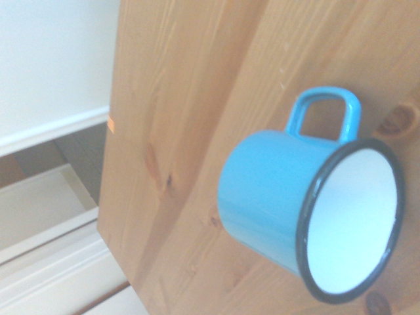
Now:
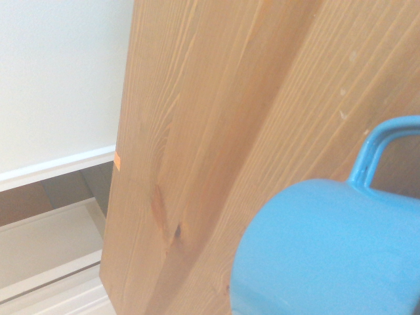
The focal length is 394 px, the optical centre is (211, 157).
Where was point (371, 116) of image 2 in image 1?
[299, 86]
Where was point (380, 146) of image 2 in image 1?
[304, 107]
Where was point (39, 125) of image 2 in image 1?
[25, 97]
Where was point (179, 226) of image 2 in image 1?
[170, 175]
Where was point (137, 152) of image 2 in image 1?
[128, 118]
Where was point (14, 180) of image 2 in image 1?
[6, 150]
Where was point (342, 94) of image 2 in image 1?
[281, 71]
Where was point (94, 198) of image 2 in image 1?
[69, 164]
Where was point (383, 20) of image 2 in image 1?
[303, 24]
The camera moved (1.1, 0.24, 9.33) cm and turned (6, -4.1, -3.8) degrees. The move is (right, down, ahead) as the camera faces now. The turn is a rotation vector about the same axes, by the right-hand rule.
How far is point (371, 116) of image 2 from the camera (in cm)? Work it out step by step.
In image 1: (299, 86)
Lens distortion: small
Without the rotation = (299, 86) rotated by (-6, 4.1, 3.8) degrees = (331, 134)
Disparity in x = 331 − 371 = -40 px
Pixels from centre = 331 − 211 = 120 px
Depth = (focal length × move right − pixels from centre × move ahead) / disparity = (394 × 1.1 − 120 × 9.33) / (-40) = (433.4 − 1119.6) / (-40) = -686.2 / (-40) = 17.2 cm
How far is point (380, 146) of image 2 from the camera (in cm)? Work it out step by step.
In image 1: (304, 107)
Lens distortion: small
Without the rotation = (304, 107) rotated by (-6, 4.1, 3.8) degrees = (335, 155)
Disparity in x = 335 − 380 = -45 px
Pixels from centre = 335 − 211 = 124 px
Depth = (focal length × move right − pixels from centre × move ahead) / disparity = (394 × 1.1 − 124 × 9.33) / (-45) = (433.4 − 1156.92) / (-45) = -723.52 / (-45) = 16.1 cm
